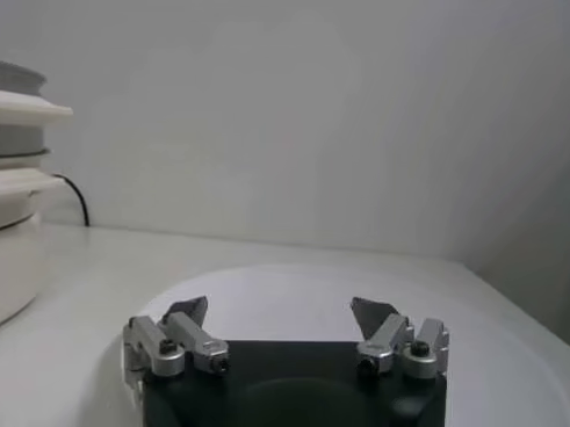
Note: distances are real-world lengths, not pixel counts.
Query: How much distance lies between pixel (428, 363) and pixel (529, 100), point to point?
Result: 595 mm
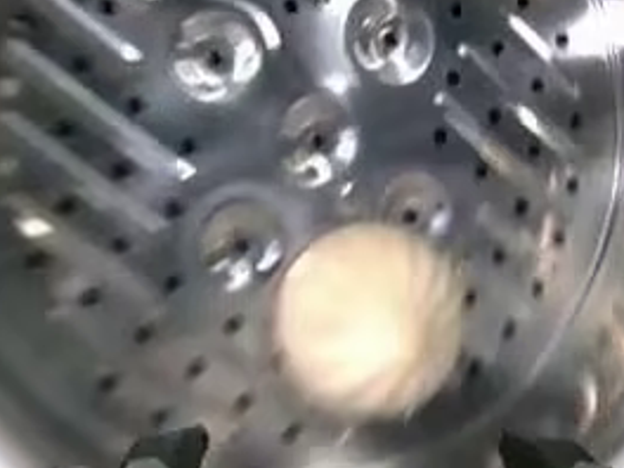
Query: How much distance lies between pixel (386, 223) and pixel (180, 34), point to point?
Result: 112 mm
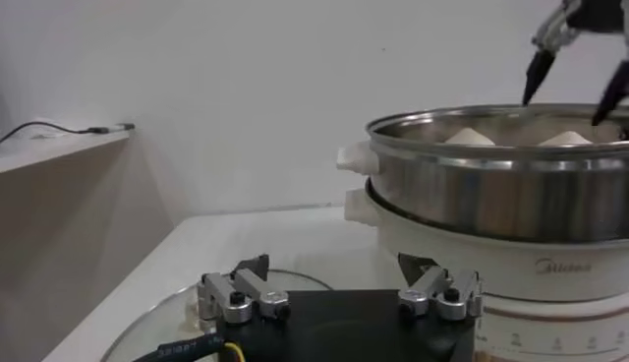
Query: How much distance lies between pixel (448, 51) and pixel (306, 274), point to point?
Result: 500 mm
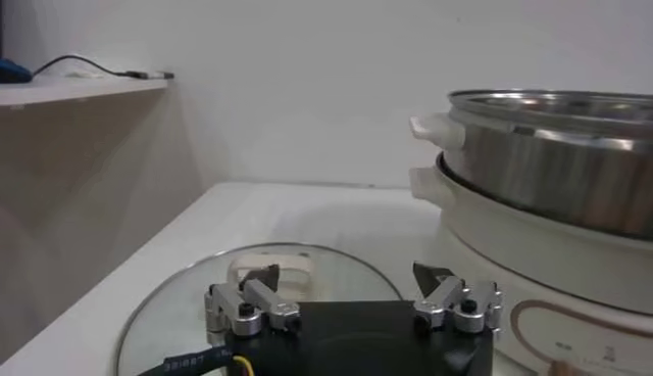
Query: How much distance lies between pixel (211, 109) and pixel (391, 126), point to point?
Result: 362 mm
